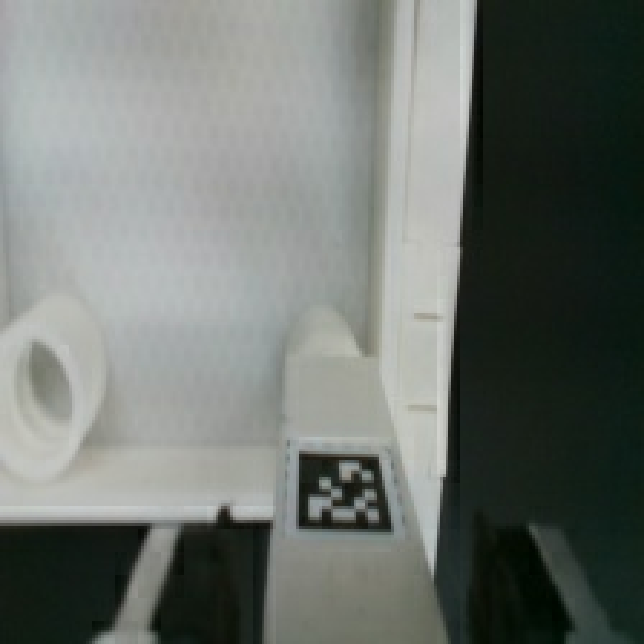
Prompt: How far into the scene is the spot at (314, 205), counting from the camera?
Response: 18.5 cm.

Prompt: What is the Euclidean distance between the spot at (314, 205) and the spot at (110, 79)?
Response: 8.0 cm.

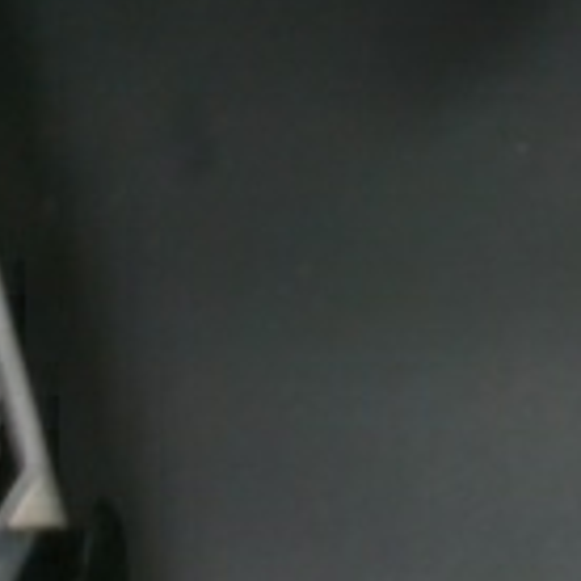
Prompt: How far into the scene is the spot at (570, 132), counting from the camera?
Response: 13.3 cm.

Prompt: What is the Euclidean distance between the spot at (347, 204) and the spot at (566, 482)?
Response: 6.1 cm.

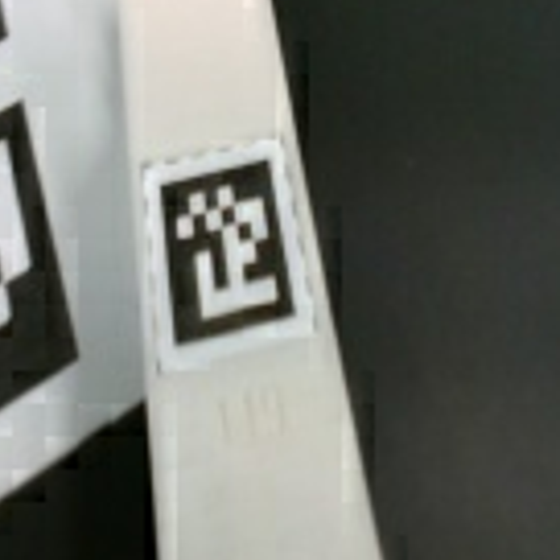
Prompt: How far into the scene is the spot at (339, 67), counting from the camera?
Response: 16.6 cm.

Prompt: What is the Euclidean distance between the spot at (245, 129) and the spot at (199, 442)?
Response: 3.7 cm.

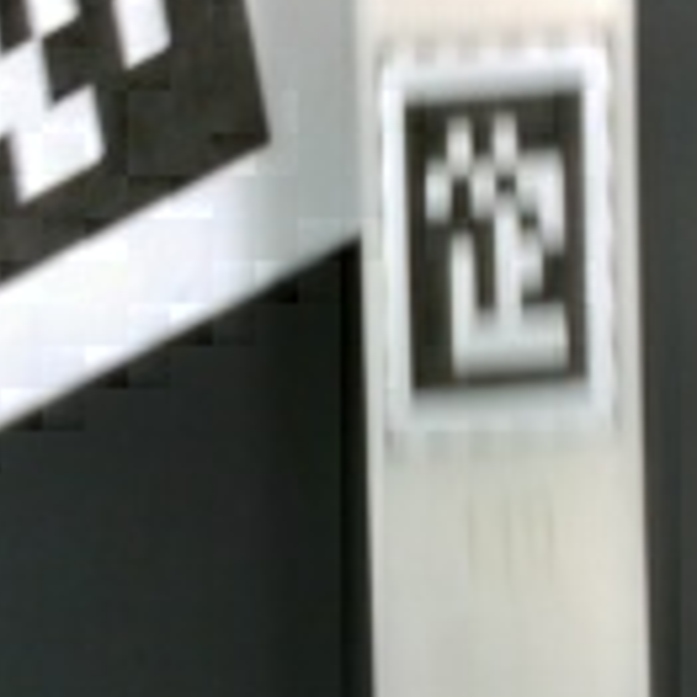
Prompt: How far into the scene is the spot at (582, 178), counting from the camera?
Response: 9.1 cm.

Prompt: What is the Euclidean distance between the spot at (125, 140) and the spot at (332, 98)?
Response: 3.0 cm.

